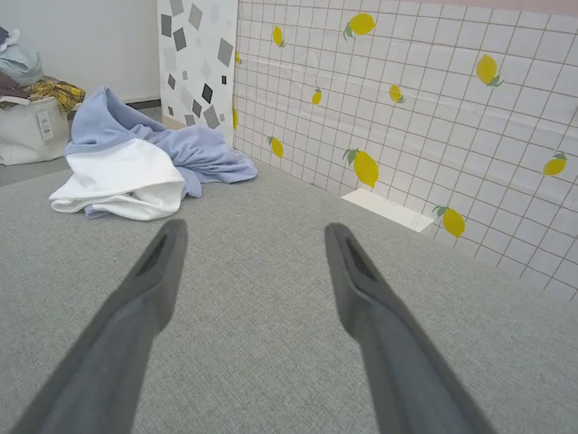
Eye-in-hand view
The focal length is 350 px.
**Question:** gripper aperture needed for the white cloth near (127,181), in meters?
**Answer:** About 0.082 m

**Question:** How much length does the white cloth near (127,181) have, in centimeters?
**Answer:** About 12.7 cm

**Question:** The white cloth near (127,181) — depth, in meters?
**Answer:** About 0.380 m

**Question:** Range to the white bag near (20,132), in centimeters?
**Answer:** About 129.7 cm

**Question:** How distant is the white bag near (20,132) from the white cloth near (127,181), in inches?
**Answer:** About 46.5 in

